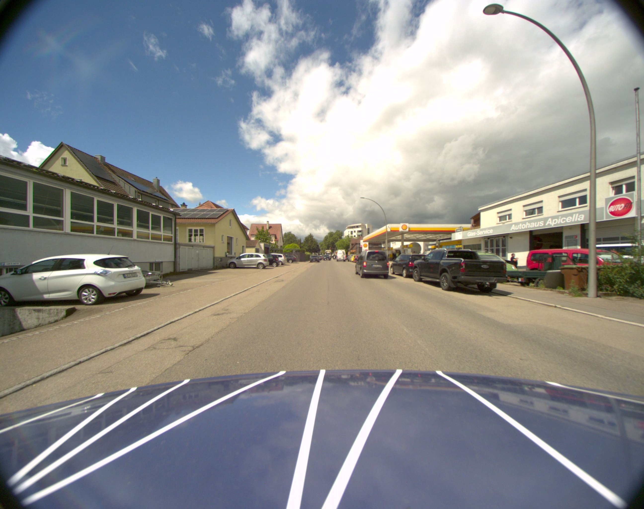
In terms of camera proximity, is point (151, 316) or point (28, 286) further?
point (28, 286)

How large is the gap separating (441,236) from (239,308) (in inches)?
1832

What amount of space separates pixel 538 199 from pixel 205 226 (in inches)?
1210

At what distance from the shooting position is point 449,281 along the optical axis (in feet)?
30.6

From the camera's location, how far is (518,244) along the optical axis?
73.6 feet

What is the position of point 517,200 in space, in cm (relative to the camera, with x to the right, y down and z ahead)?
(1939, -565, 2252)

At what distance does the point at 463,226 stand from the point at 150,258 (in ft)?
125

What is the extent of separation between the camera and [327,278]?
16.1m

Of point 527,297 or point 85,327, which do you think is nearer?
point 85,327

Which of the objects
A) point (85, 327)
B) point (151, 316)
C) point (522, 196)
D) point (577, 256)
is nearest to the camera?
point (85, 327)

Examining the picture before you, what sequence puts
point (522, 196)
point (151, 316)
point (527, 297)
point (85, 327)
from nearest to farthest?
point (85, 327) → point (151, 316) → point (527, 297) → point (522, 196)

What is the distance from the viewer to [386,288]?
10.9 metres

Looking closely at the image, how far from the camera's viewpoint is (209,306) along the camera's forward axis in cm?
756

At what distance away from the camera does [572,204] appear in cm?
1855

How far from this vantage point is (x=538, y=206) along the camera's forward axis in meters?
20.4

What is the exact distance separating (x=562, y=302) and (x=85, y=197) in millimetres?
19871

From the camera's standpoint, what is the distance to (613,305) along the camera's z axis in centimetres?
717

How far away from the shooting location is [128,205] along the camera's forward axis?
12454 millimetres

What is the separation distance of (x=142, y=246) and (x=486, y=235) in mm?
31584

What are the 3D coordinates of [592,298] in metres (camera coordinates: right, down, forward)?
(8.94, 1.38, 7.51)

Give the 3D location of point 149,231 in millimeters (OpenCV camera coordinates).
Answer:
(-10837, -1581, 14098)

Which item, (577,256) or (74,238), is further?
(577,256)

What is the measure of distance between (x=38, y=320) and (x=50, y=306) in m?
1.98
